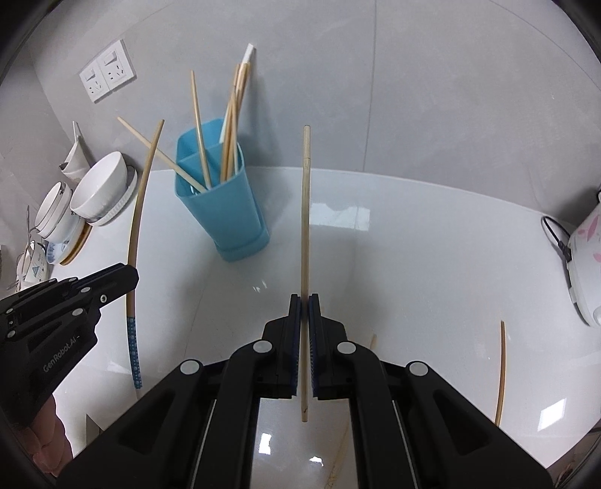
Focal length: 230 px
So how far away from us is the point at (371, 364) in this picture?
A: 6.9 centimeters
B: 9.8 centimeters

A: 6.9 centimeters

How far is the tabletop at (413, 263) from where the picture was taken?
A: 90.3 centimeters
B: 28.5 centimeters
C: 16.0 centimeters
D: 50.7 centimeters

B: 28.5 centimeters

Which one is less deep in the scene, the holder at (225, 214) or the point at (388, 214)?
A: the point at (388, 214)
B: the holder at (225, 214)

B: the holder at (225, 214)

